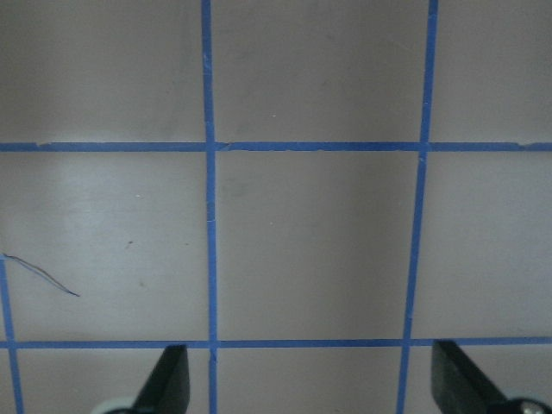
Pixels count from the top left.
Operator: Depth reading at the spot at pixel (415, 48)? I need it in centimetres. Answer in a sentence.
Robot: It's about 42.9 cm away.
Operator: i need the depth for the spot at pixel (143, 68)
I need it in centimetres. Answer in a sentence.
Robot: That's 42.6 cm.
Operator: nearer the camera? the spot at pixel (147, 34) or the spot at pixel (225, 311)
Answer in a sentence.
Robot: The spot at pixel (147, 34) is nearer the lens.
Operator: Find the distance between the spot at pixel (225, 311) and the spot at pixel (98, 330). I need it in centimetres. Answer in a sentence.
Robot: My estimate is 15.6 cm.
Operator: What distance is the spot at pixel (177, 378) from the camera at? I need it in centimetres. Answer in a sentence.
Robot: It's roughly 12.9 cm from the lens.
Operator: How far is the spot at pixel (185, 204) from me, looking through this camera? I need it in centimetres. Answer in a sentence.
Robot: That's 45.6 cm.
